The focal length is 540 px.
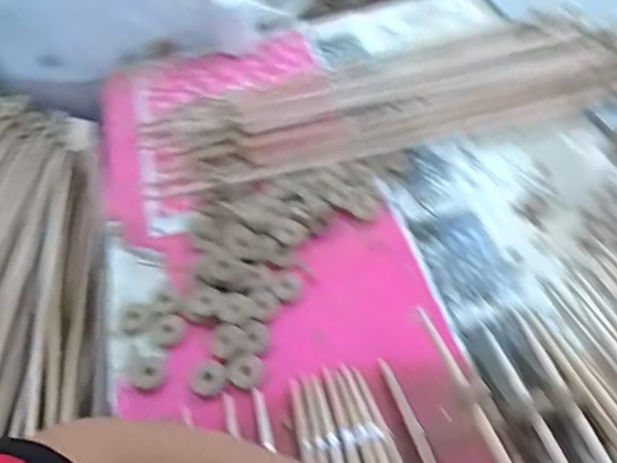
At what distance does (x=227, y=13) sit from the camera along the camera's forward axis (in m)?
0.874

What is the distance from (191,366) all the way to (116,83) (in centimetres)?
58.5

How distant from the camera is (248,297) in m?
0.593

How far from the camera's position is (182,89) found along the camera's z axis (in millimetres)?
873

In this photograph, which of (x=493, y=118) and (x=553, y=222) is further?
(x=493, y=118)

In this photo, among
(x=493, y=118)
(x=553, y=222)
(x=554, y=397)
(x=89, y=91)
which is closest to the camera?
(x=554, y=397)

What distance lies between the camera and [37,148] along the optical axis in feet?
2.917

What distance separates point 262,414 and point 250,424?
0.047ft

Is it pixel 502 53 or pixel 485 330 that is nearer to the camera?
pixel 485 330

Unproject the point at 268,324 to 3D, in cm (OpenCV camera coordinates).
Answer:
(-4.3, 9.9, 58.0)

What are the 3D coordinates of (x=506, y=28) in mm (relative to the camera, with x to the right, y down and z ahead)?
(291, -298, 799)

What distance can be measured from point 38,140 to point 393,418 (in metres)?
0.734

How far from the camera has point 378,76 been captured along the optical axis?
79.4cm

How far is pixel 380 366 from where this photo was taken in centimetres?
53.2

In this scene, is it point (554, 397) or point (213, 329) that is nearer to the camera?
point (554, 397)

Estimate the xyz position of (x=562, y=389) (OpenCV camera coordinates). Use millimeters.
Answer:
(227, 141, 484)

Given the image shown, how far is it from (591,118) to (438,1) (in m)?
0.379

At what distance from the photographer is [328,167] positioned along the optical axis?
687 mm

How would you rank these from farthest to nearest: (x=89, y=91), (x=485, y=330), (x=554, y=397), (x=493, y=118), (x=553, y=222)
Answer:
(x=89, y=91)
(x=493, y=118)
(x=553, y=222)
(x=485, y=330)
(x=554, y=397)

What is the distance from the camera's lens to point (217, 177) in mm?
697

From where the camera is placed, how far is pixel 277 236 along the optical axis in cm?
63.7

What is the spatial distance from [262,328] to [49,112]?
635 mm

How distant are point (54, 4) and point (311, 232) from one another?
603 mm
